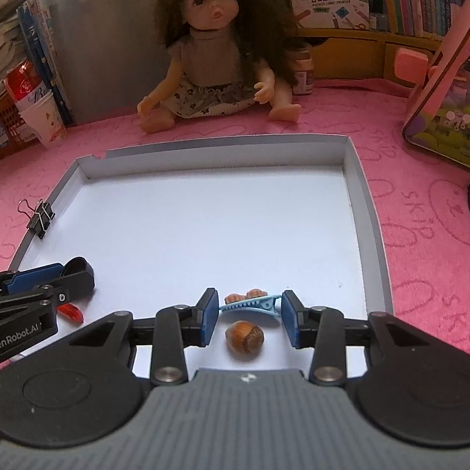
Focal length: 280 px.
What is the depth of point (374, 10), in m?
0.28
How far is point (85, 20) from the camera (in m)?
0.30
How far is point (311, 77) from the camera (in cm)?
34.5
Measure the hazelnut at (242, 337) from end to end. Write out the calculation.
Real size ≈ 2.3 cm
Opposite edges: (225, 337), (264, 339)
Apparent size = √((264 - 225)² + (339 - 337)²) = 39 px
